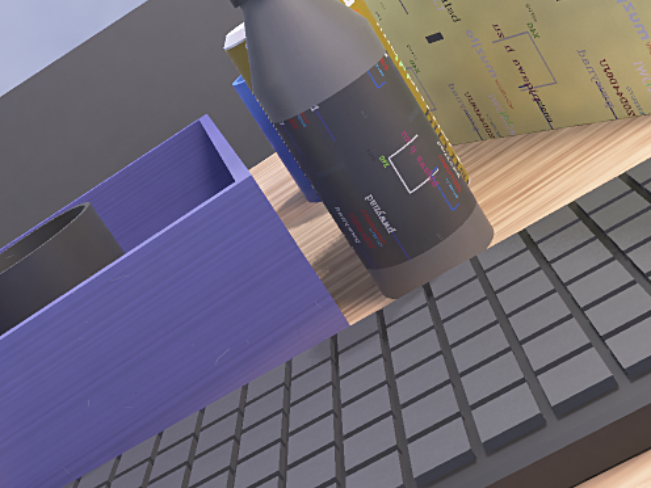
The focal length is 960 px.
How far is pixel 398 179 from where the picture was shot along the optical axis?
36.9cm

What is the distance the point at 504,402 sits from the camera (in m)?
0.25

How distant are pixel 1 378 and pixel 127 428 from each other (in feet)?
0.18

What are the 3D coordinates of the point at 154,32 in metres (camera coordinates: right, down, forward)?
(-0.160, -0.198, 0.882)

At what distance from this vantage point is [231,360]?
1.284 ft

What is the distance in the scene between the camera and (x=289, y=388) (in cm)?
33.9

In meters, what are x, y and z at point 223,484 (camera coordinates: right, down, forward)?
(-0.031, 0.073, 0.296)

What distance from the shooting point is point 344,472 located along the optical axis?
0.27 metres

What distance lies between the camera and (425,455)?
0.814 ft

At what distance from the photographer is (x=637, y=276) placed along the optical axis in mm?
274

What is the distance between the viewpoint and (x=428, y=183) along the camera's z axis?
37.3 centimetres

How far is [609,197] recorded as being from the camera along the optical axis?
12.67 inches

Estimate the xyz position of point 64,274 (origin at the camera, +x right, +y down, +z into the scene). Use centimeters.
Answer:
(-12.5, 1.5, 45.7)
